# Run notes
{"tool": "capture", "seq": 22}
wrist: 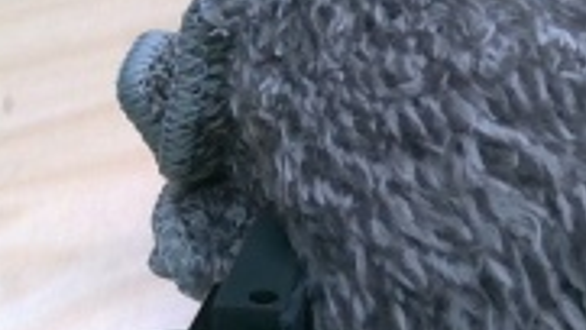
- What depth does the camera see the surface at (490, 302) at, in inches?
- Approximately 2.7 inches.
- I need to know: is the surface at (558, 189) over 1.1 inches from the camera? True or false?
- True
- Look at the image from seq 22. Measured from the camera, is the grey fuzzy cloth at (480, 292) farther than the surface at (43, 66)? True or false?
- False
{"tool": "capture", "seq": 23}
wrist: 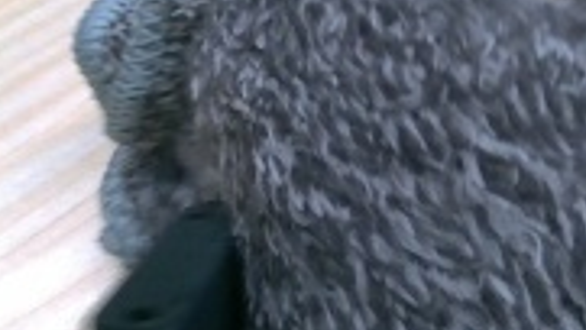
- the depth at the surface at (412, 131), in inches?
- About 3.0 inches from the camera.
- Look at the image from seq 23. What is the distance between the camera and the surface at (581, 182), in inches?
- Approximately 2.8 inches.
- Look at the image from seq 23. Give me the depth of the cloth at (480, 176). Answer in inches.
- Around 2.8 inches.
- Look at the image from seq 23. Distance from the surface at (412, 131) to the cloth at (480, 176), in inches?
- That's roughly 0.3 inches.
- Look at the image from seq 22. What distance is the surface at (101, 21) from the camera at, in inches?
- Roughly 10.5 inches.
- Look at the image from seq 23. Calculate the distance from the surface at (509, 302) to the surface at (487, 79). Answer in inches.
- About 1.0 inches apart.
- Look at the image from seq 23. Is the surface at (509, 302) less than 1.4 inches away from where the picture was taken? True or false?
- False
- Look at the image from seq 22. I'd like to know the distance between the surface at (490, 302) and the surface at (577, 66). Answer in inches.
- 1.1 inches
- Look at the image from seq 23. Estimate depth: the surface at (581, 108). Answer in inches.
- I'd estimate 2.9 inches.
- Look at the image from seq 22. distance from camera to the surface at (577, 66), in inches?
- Looks like 2.9 inches.
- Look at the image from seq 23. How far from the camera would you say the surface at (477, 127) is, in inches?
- It's about 2.9 inches away.
